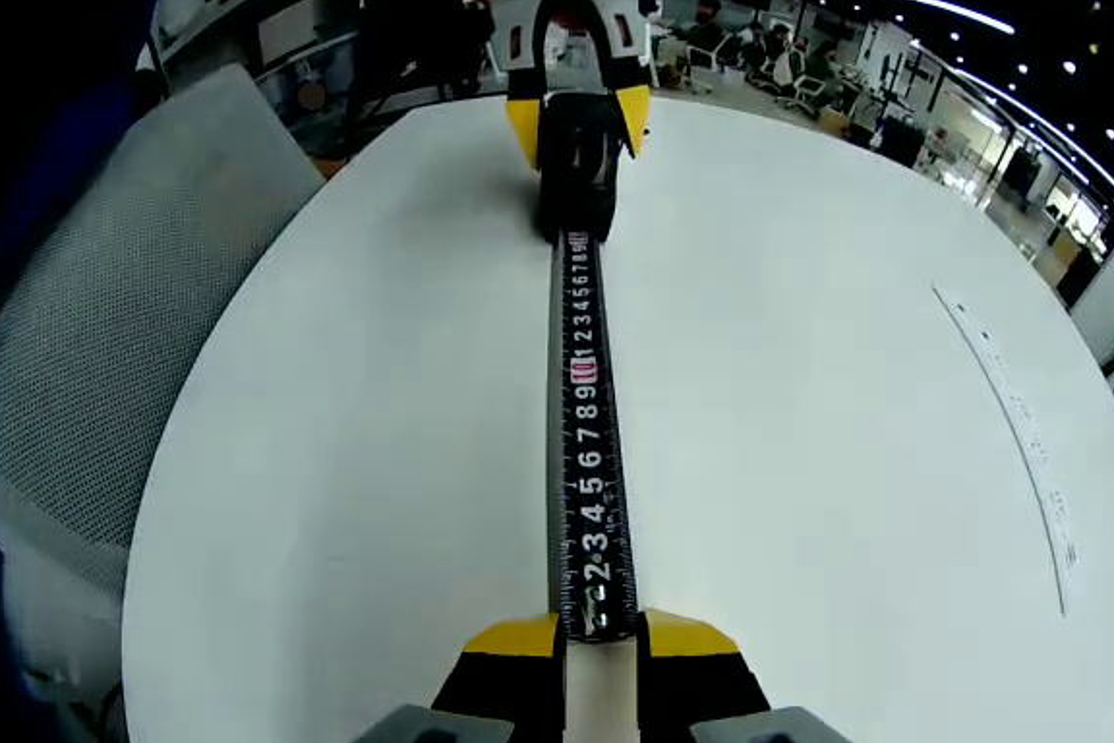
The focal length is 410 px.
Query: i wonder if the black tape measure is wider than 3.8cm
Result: No
